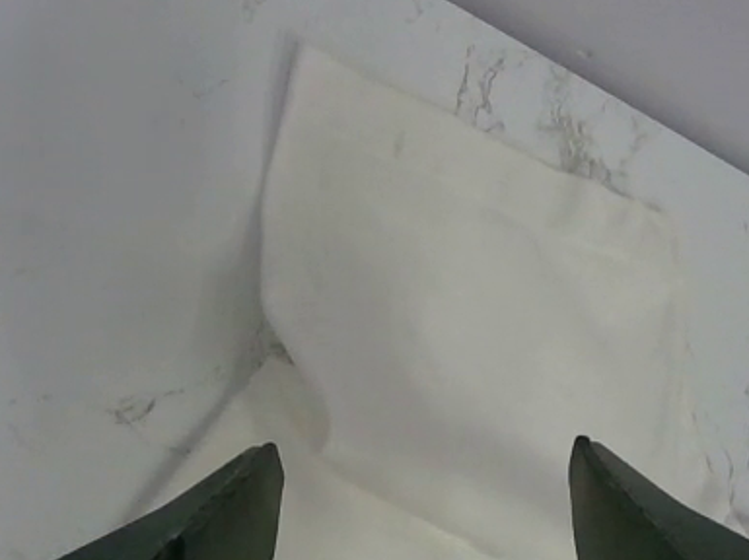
- Figure out whether the cloth at (x=471, y=306) lies left or right of the hand.
- right
- how much further does the gripper need to advance to be level with the cloth at (x=471, y=306)
- 4.4 inches
